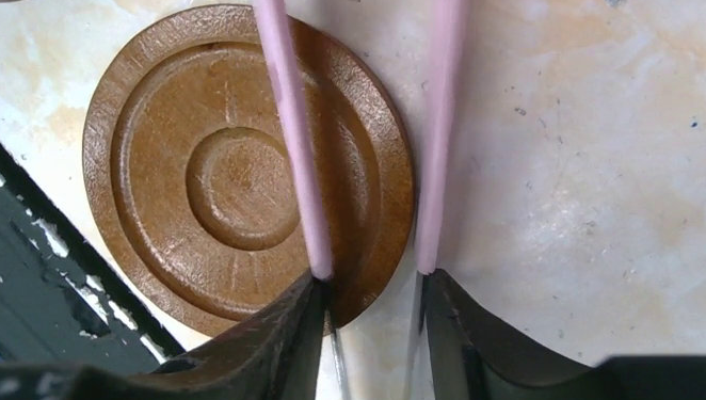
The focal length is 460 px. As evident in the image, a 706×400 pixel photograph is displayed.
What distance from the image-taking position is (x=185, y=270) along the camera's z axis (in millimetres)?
164

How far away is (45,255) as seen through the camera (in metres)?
0.185

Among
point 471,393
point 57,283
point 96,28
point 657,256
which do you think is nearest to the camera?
point 471,393

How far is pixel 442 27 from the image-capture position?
0.433ft

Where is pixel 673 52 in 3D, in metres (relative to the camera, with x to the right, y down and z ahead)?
(0.088, -0.040, 0.119)

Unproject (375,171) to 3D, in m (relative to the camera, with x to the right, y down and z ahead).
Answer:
(0.007, -0.009, 0.139)

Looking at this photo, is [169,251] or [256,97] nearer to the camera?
[256,97]

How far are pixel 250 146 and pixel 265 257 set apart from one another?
0.121ft

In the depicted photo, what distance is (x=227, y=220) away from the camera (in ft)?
0.518

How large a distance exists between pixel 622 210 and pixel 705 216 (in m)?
0.023

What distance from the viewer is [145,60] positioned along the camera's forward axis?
146mm

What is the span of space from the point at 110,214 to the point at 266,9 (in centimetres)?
8.9

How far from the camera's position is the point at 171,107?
0.491 ft

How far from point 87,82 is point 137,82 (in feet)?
0.095

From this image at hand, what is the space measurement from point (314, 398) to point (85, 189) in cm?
10.6

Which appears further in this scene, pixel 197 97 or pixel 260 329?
pixel 197 97

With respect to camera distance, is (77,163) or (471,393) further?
(77,163)

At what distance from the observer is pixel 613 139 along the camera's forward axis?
128mm

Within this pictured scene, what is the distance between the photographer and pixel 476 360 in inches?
2.97

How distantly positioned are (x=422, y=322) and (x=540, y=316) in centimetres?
3.9

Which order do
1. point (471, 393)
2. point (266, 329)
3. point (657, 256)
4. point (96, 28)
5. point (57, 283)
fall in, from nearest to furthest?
point (471, 393), point (266, 329), point (657, 256), point (96, 28), point (57, 283)

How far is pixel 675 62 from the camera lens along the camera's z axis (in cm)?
12.0

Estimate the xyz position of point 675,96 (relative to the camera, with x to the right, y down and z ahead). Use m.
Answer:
(0.090, -0.029, 0.121)
